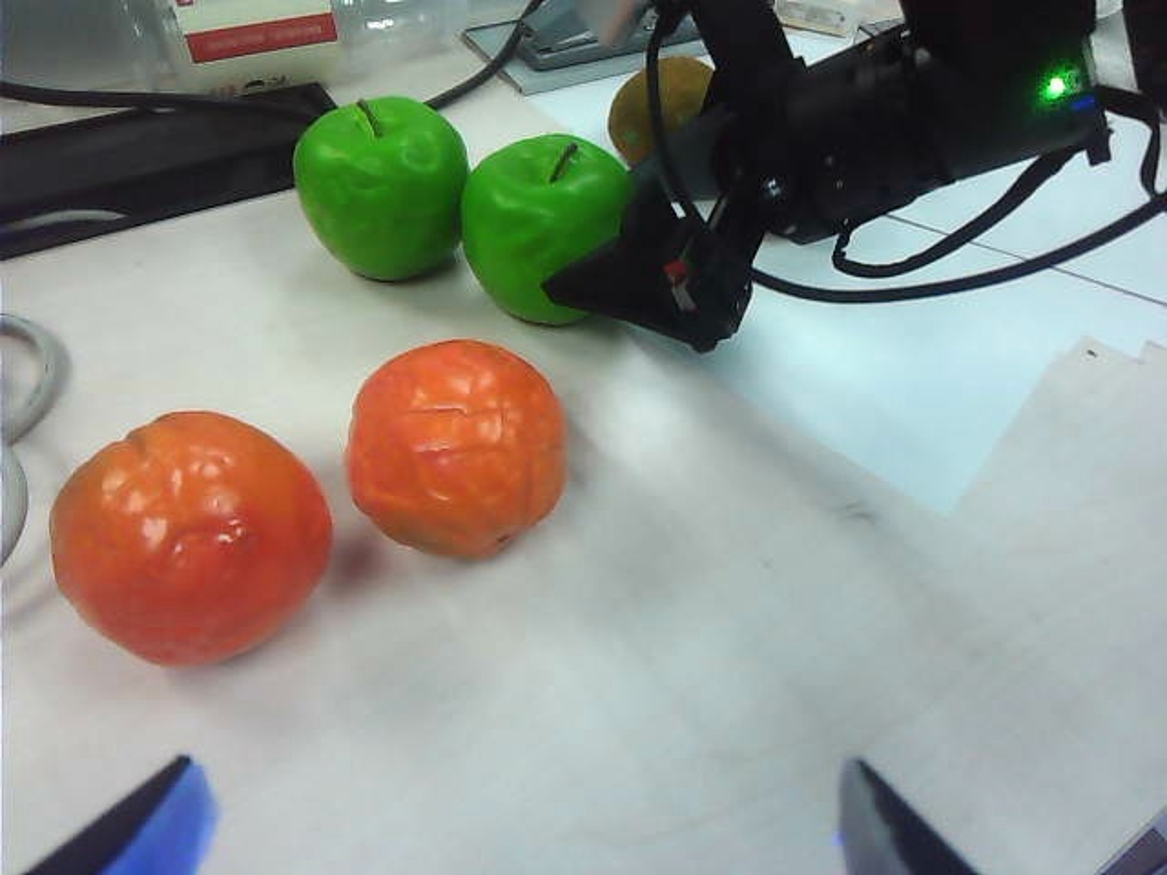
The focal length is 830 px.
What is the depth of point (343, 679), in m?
0.274
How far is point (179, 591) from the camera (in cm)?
22.7
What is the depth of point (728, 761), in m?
0.267
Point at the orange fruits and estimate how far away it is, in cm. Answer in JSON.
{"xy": [192, 533], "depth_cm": 22.7}
